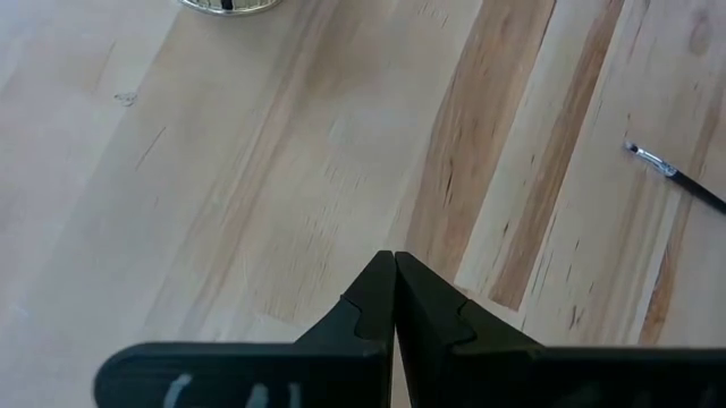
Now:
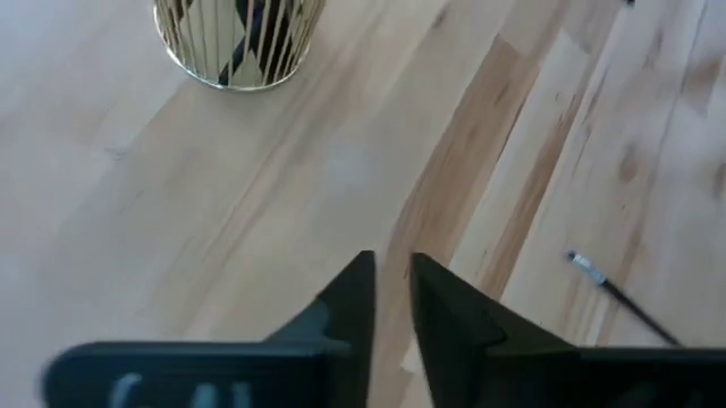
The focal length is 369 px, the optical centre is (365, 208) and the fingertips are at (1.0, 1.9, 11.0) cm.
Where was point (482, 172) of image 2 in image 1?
[521, 68]
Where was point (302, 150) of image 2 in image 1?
[317, 70]
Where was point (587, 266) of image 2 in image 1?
[652, 160]
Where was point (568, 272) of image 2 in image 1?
[632, 166]
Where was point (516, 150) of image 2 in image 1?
[558, 39]
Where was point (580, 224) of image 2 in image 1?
[643, 111]
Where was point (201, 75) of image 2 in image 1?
[201, 3]
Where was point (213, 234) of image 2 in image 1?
[237, 174]
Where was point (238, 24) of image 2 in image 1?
out of view
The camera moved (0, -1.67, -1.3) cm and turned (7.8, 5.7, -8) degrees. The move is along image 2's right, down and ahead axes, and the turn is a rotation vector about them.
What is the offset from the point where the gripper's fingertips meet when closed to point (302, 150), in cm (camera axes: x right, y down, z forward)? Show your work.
Match in image 1: (317, 70)
Lens distortion: small
Corrected for the turn = (317, 70) rotated by (-7.8, -5.7, 8) degrees = (298, 115)
Shift in y = 115 - 150 = -35 px
Pixels from centre = 115 - 208 = -93 px
Depth = (focal length * move down - pixels from centre * move ahead) / shift = (369 * (-1.67) - (-93) * (-1.3)) / (-35) = (-616.23 - 120.9) / (-35) = -737.13 / (-35) = 21.1 cm
Right of the camera = (x - centre x) * depth / focal length = (302 - 365) * 21.1 / 369 = -3.6 cm
Down from the camera = (y - centre y) * depth / focal length = (150 - 208) * 21.1 / 369 = -3.3 cm
From the fingertips = (right, down, depth) - fingertips = (-3.6, -3.3, 21.1) - (1.0, 1.9, 11.0) = (-4.6, -5.2, 10.1) cm
Would the fingertips close on that exact spot? no
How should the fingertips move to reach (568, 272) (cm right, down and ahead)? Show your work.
Match in image 1: (632, 166)
Lens distortion: small
Corrected for the turn = (632, 166) rotated by (-7.8, -5.7, 8) degrees = (579, 250)
Shift in y = 250 - 272 = -22 px
Pixels from centre = 250 - 208 = 42 px
Depth = (focal length * move down - pixels from centre * move ahead) / shift = (369 * (-1.67) - 42 * (-1.3)) / (-22) = (-616.23 - (-54.6)) / (-22) = -561.63 / (-22) = 25.5 cm
Right of the camera ≈ 14.2 cm
Down from the camera ≈ 4.5 cm
From the fingertips = (right, down, depth) - fingertips = (14.2, 4.5, 25.5) - (1.0, 1.9, 11.0) = (13.2, 2.6, 14.5) cm
Would the fingertips close on that exact spot? no
